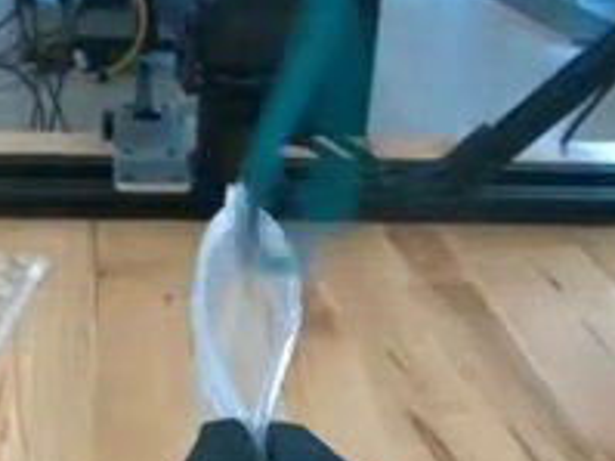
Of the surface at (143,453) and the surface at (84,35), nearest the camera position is the surface at (143,453).
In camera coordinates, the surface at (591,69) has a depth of 26.8 inches.
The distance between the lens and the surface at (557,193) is 28.2 inches.
